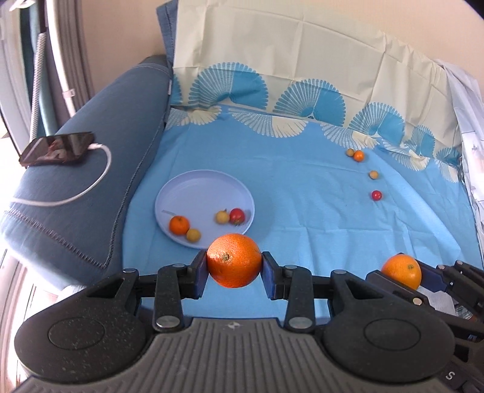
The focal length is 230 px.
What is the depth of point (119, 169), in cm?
39.0
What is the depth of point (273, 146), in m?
0.64
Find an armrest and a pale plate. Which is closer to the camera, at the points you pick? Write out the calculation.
Armrest: at (91, 181), depth: about 30.1 cm
Pale plate: at (188, 187), depth: about 48.4 cm
Compare the depths: 30.1 < 48.4
Answer: armrest
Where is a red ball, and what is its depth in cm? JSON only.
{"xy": [377, 195], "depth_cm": 53.8}
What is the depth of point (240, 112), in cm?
71.0
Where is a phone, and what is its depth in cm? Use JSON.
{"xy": [57, 148], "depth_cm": 29.2}
